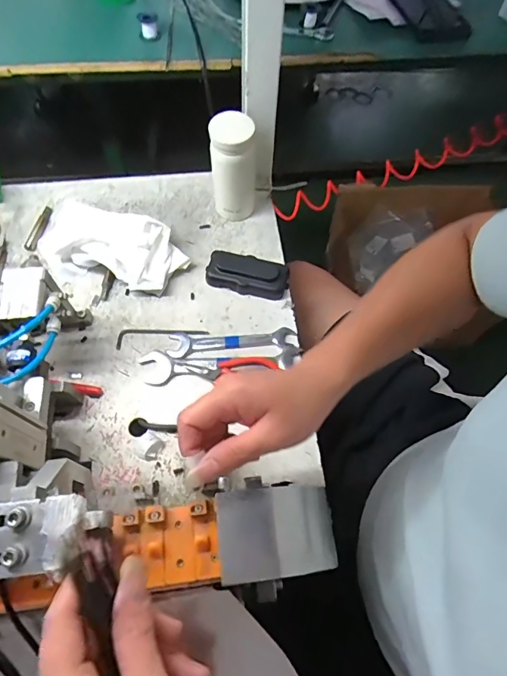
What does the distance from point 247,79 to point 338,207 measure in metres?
0.631

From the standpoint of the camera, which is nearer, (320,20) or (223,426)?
(223,426)

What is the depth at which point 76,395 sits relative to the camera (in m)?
0.480

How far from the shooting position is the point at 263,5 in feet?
1.374

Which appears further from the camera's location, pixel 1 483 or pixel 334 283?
pixel 334 283

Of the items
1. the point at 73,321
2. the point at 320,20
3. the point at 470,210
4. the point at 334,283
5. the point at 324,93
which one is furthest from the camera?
the point at 324,93

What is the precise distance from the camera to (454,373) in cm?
61.4

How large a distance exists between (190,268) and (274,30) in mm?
283

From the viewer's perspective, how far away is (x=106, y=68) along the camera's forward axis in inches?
21.70

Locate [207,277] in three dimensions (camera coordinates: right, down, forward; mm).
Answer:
(-60, -79, 561)

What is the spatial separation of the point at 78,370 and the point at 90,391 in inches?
1.47

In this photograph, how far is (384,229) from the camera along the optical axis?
3.842ft

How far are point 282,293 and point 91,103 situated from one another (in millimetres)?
1135

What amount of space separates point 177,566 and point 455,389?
460 millimetres

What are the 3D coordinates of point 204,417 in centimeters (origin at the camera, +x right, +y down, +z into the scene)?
(-3.5, 5.7, 30.4)

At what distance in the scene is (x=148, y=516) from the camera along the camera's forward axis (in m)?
0.316

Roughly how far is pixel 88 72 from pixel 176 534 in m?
0.576

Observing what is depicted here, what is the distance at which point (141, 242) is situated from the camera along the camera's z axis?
54.3cm

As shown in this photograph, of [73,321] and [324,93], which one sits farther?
[324,93]

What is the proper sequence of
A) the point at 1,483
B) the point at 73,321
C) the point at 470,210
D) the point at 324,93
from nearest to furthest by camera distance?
1. the point at 1,483
2. the point at 73,321
3. the point at 470,210
4. the point at 324,93

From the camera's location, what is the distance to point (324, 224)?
1.229 metres

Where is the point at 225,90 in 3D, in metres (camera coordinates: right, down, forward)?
(-0.037, -0.327, 0.562)

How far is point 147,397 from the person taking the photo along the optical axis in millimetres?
501
